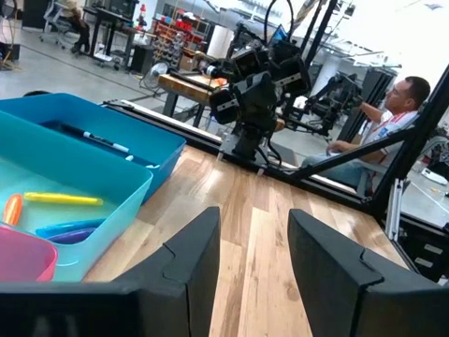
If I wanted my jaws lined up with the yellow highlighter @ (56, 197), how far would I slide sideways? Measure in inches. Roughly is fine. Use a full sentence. The TCP must translate sideways to align with the yellow highlighter @ (56, 197), by 9 in to the left.
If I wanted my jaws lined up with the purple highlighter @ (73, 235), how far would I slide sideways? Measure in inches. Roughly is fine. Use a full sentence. The TCP must translate sideways to align with the purple highlighter @ (73, 235), by 7 in to the left.
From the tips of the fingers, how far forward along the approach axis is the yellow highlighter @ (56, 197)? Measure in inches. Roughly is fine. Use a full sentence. Looking down the gripper's axis, the fingertips are behind the yellow highlighter @ (56, 197) by 9 in.
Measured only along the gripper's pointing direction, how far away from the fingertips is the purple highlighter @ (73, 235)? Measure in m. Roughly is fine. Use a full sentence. For the fingertips to be even with the purple highlighter @ (73, 235), the arm must advance 0.18 m.
